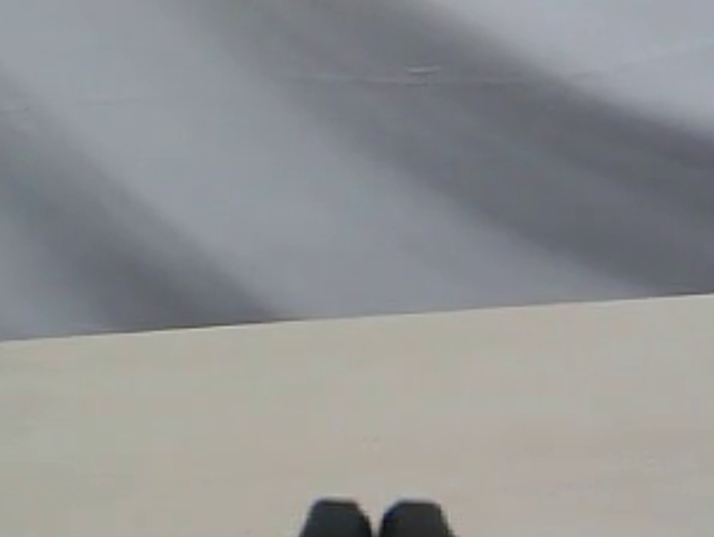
Tell me the distance between the camera and pixel <672, 89>. Give it in inches.
Answer:
Approx. 32in.
how far past pixel <518, 444> is pixel <132, 238>, depth-wise
Give it in inches.
Answer:
Approx. 13in.
Can you tell how far pixel <255, 128> is from the camera? Give it in inches.
Answer:
Approx. 33in.
